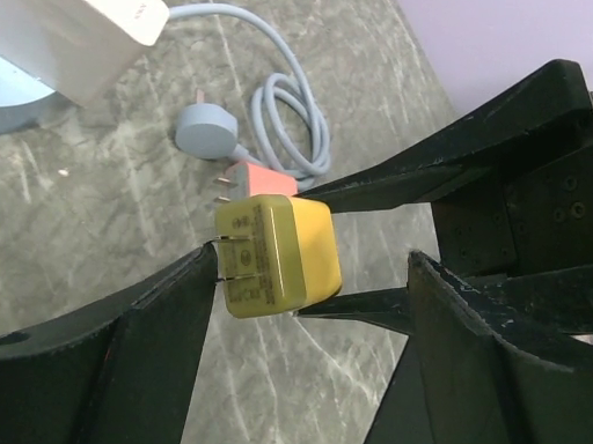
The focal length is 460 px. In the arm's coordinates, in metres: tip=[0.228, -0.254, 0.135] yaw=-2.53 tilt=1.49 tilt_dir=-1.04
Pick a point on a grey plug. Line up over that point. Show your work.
Grey plug: pixel (205, 135)
Where the gripper would land: (292, 266)
Gap right in the picture: about 0.005 m (measured in the arm's xy plane; from this camera angle, the point appears left of the landing spot)
Gap up in the picture: about 0.113 m
Picture right, in the arm's axes = (cos(yaw), sin(yaw)) = (cos(-2.53), sin(-2.53)) = (-0.819, -0.574)
Picture up, in the arm's axes = (-sin(yaw), cos(yaw)) = (0.574, -0.819)
Move = gap right * picture right + gap up * picture up = 0.005 * (-0.819, -0.574) + 0.113 * (0.574, -0.819) = (0.061, -0.095) m
Goal = tip + move = (0.228, -0.254) + (0.061, -0.095) = (0.289, -0.349) m
Distance to move = sqrt(0.061^2 + (-0.095)^2) = 0.113 m
Already lined up (within 0.02 m)? 0.113 >= 0.02, so no
